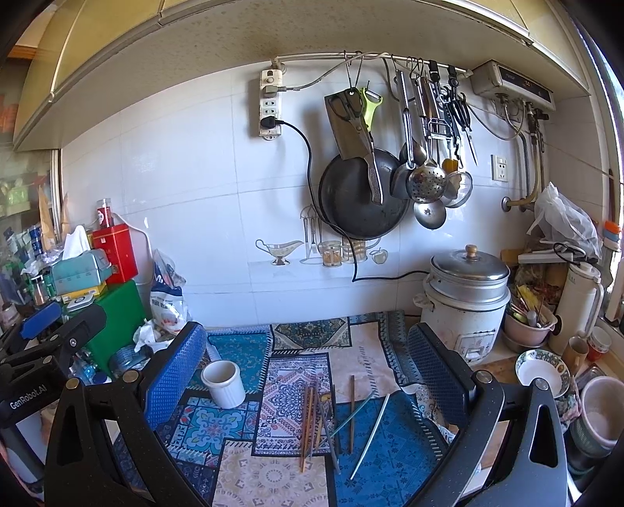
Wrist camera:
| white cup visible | Yes |
